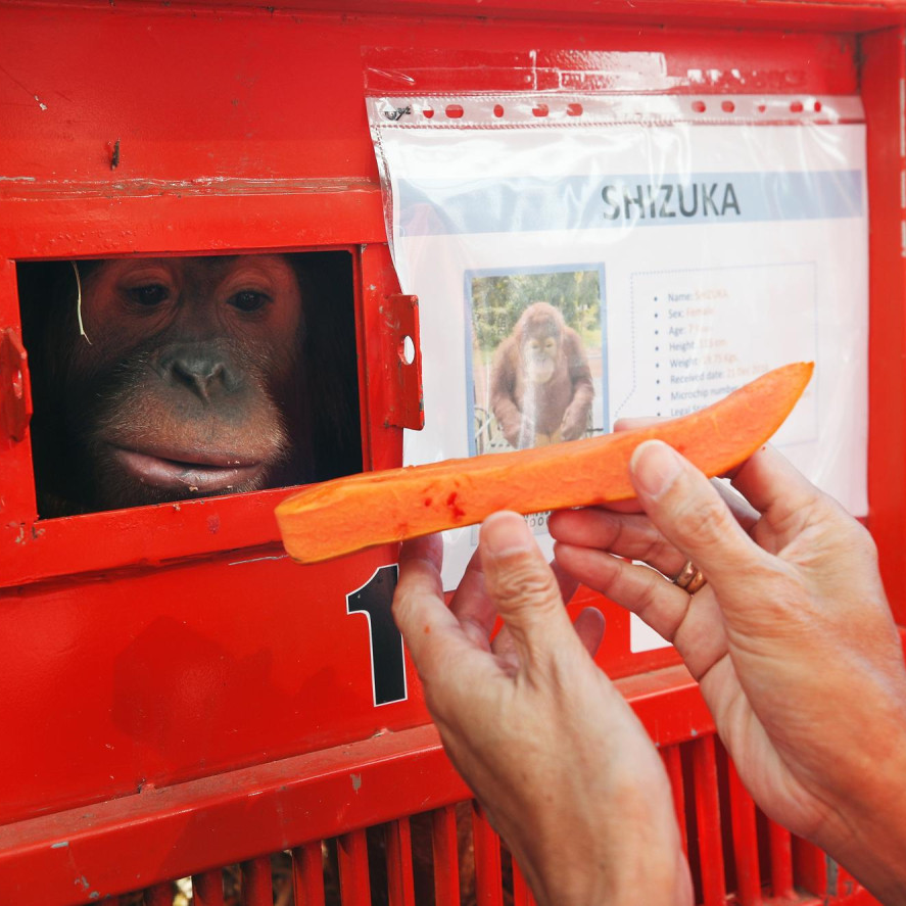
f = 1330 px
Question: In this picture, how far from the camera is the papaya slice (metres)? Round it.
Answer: 0.51

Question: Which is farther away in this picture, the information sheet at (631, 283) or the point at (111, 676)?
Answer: information sheet at (631, 283)

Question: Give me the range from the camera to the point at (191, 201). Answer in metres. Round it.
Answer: 0.55

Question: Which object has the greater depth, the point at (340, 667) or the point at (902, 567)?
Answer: point at (902, 567)

